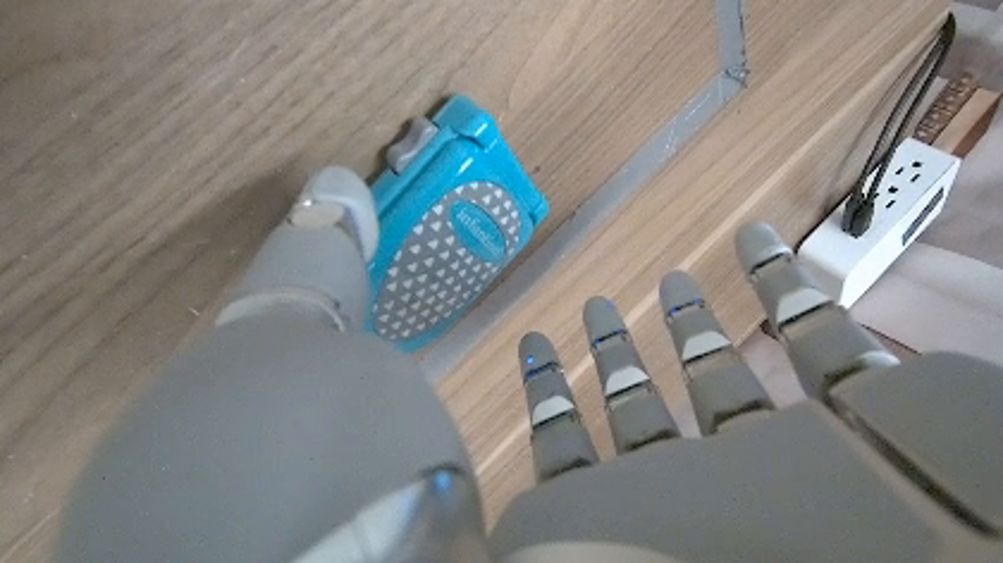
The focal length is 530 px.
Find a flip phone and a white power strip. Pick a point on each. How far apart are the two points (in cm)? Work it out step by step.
Flip phone: pixel (452, 251), depth ≈ 17.6 cm
White power strip: pixel (891, 215), depth ≈ 42.6 cm
Difference in the image plane ≈ 31.5 cm
Depth difference = 42.6 − 17.6 = 25.0 cm
Total distance = √(difference in the image plane² + depth difference²) = √(31.5² + 25.0²) = 40.2 cm
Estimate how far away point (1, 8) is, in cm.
11.0
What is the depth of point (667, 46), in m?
0.23
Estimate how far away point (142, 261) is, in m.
0.15
